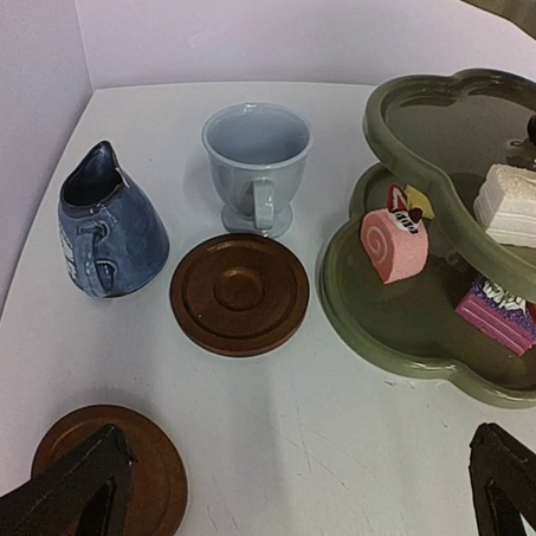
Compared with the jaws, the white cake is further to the right in the image.
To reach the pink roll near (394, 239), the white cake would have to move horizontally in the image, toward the left.
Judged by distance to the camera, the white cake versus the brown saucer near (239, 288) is closer.
